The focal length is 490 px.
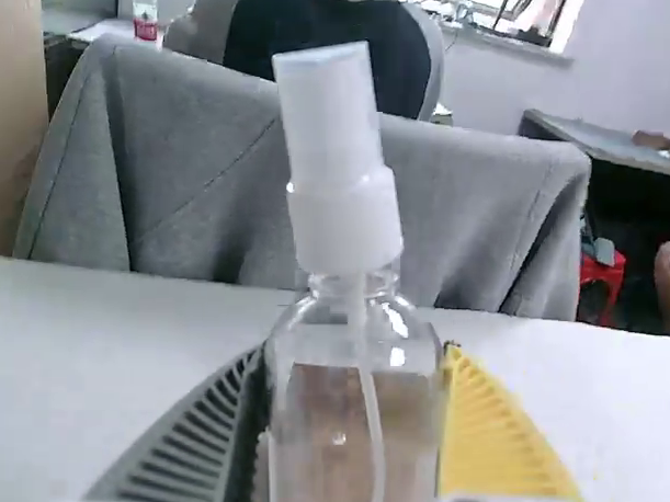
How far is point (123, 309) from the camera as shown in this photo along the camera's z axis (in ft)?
1.340

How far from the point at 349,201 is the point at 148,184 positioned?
0.377 m

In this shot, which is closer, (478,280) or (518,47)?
(478,280)

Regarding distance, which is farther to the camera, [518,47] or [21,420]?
[518,47]

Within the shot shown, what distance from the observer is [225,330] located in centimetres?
40.6

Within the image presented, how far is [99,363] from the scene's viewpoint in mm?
355

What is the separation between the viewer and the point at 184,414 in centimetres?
9.3

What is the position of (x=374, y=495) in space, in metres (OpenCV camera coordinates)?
(0.009, 0.054, 0.109)

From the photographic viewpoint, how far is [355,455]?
0.346 ft

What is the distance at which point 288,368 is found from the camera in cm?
10.7

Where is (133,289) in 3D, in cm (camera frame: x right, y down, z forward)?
(-17.7, 3.4, 43.4)

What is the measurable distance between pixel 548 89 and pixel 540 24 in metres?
0.265

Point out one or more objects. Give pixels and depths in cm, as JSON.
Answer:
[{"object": "capped bottle", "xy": [351, 404], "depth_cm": 10.2}]

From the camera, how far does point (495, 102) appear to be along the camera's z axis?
219.8cm

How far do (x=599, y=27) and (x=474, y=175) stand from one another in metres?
2.035

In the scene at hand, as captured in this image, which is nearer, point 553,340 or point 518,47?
point 553,340

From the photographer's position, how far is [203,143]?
41.8 cm

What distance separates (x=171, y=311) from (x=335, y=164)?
358 millimetres
